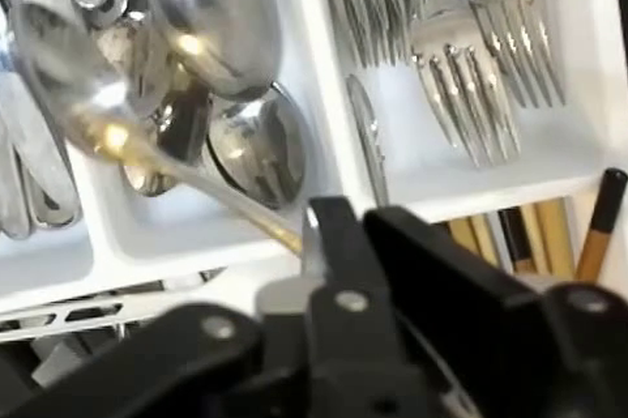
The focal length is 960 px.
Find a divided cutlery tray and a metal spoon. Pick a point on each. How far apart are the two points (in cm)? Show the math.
Divided cutlery tray: at (141, 239), depth ~ 35.8 cm
Metal spoon: at (257, 145), depth ~ 35.3 cm
Difference in the image plane ~ 5.6 cm
Depth difference = 35.8 - 35.3 = 0.5 cm
Straight-line distance = sqrt(difference in the image plane**2 + depth difference**2) = sqrt(5.6**2 + 0.5**2) = 5.6 cm
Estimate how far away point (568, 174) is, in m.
0.332
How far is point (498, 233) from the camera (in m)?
0.365
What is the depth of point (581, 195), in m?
0.336
